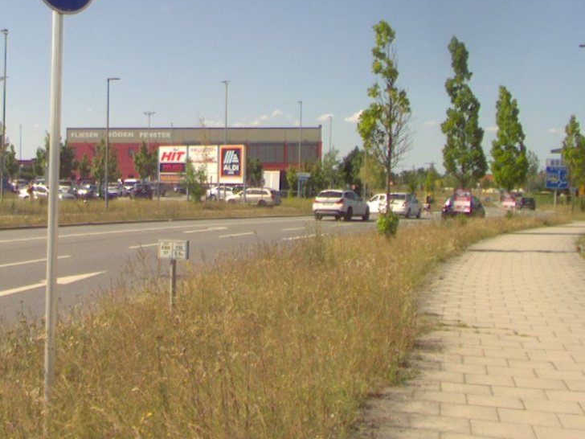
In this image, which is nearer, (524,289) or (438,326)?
(438,326)

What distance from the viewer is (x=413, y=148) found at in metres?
21.5

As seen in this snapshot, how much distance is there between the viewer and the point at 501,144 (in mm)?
43021

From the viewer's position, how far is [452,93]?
33030mm

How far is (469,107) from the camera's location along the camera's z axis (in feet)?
107

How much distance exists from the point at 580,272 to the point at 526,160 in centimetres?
2753

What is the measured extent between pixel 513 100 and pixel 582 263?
995 inches

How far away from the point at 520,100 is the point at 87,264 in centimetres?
3235

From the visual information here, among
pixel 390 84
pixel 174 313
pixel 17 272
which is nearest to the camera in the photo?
pixel 174 313

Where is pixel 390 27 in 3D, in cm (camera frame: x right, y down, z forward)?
(237, -465, 2080)

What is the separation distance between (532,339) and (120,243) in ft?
43.9

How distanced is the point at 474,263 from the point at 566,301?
6536 millimetres

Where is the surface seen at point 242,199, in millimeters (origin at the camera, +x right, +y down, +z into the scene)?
(-4168, -1551, 65356)

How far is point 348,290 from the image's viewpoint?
968cm

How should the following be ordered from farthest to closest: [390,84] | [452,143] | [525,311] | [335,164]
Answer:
[335,164] → [452,143] → [390,84] → [525,311]

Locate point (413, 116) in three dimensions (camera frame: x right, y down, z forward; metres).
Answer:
(2.95, -2.56, 21.30)

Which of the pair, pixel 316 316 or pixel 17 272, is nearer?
pixel 316 316

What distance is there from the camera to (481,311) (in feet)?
34.4

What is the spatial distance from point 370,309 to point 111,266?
7411 millimetres

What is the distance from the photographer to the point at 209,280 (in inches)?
381

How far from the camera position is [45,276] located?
1240 centimetres

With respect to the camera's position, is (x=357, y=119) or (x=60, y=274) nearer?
(x=60, y=274)

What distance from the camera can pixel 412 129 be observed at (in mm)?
21566
